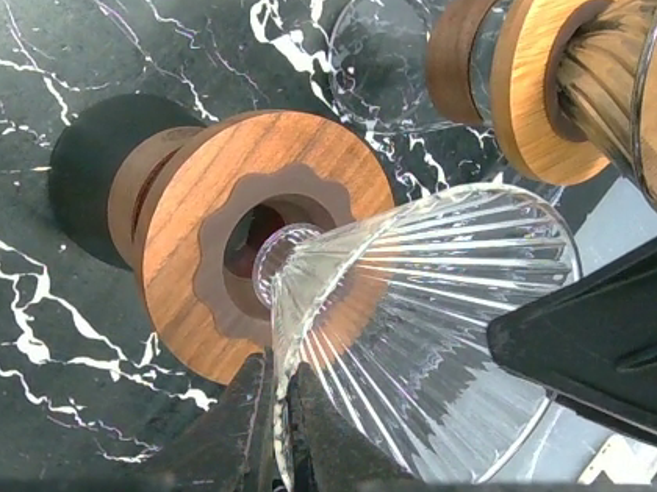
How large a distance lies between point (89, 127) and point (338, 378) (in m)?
0.19

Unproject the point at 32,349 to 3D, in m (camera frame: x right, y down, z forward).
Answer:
(-0.158, 0.055, 0.314)

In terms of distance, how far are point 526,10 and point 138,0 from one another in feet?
0.59

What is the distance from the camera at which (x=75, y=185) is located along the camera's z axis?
0.30 meters

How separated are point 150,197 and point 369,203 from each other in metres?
0.08

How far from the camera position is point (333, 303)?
0.690 feet

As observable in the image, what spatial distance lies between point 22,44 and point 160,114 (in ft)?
0.24

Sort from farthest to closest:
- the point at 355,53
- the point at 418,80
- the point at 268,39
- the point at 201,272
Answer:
the point at 418,80, the point at 355,53, the point at 268,39, the point at 201,272

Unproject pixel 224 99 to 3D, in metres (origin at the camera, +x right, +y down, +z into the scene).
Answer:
(-0.058, -0.081, 0.343)

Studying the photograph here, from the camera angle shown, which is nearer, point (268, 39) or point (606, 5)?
point (606, 5)

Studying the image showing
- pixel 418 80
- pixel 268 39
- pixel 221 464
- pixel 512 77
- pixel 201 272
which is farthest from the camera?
pixel 418 80

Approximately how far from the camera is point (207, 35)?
32.8cm

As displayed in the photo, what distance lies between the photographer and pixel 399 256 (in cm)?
19.8

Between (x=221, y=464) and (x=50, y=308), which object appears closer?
(x=221, y=464)

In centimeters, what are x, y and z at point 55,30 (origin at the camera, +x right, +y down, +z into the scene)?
(-12.8, -10.1, 28.5)

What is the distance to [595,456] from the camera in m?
0.72

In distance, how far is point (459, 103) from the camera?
30.9cm

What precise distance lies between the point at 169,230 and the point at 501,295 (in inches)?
4.09

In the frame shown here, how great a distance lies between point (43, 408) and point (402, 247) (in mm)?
241

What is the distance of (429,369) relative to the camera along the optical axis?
19.9 centimetres

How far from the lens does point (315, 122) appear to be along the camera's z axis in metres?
0.21

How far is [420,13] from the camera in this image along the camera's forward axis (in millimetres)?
403

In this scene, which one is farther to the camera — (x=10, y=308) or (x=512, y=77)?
(x=10, y=308)
